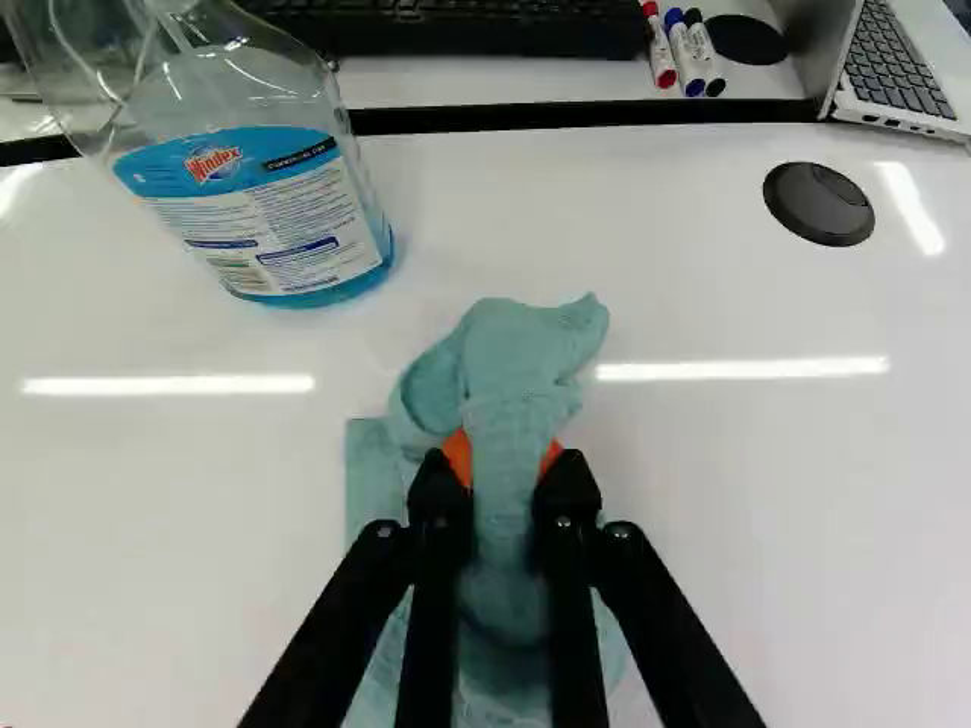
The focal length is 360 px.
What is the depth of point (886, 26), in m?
0.36
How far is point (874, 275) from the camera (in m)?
0.26
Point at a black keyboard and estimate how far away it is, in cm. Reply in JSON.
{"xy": [455, 23], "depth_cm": 31.9}
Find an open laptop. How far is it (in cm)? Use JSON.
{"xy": [897, 67], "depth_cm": 33.0}
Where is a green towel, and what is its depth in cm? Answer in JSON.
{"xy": [524, 364], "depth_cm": 16.1}
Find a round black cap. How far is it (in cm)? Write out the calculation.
Location: (821, 203)
Edges: (766, 175), (871, 233)
Span in the image = sqrt((871 - 766)^2 + (233 - 175)^2) = 120 px
Real span ≈ 9.1 cm
Depth = focal length * real span / span in the image = 360 * 9.1 / 120 = 27.3 cm
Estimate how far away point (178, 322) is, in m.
0.24
